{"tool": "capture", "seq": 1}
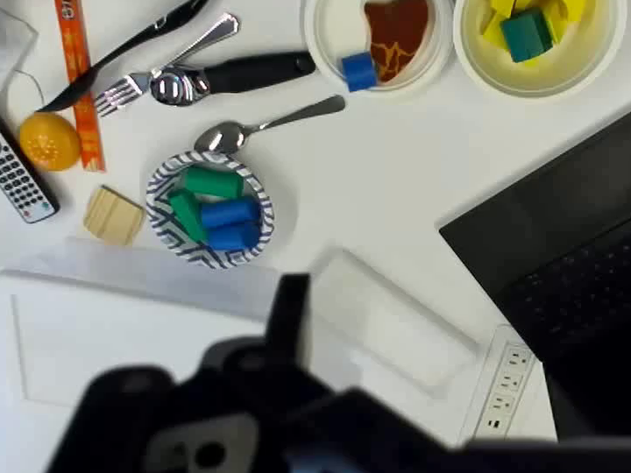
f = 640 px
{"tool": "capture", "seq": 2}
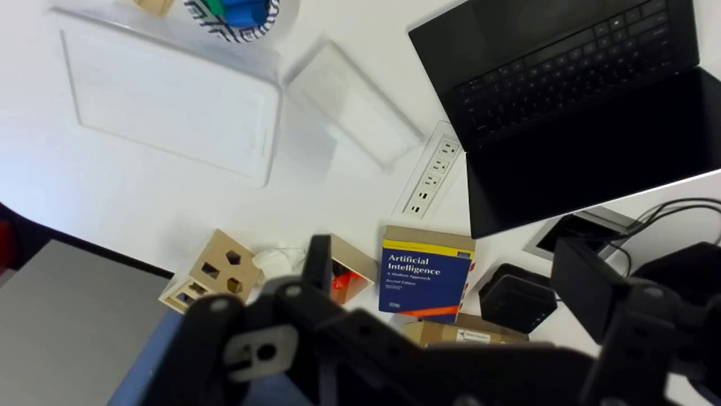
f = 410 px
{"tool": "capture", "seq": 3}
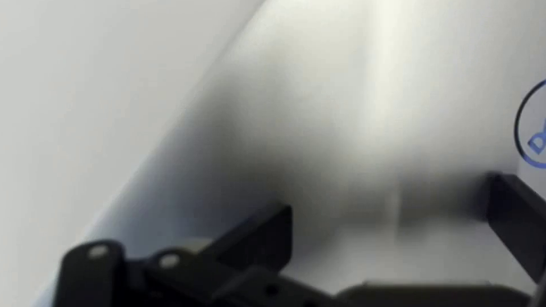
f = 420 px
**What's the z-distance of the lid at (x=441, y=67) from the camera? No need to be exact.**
The camera is 6 in from the lid at (x=441, y=67).

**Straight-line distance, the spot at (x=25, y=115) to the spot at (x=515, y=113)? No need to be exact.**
Close to 9 in.

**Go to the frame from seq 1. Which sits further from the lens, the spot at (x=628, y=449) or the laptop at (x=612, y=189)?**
I think the laptop at (x=612, y=189).

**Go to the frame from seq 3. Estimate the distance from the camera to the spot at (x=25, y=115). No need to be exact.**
Close to 8 in.

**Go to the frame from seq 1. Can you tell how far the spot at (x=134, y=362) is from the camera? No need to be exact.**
Its depth is about 30 in.

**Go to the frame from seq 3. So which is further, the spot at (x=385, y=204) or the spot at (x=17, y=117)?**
The spot at (x=17, y=117) lies farther out.

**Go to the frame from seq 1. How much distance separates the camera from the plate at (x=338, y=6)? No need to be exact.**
Roughly 25 in from the viewpoint.

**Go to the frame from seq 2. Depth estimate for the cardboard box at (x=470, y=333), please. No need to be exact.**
36 in, roughly.

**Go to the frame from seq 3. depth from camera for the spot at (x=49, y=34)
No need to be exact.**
8 in or so.

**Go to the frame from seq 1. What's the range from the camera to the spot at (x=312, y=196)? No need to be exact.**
It's 29 in away.

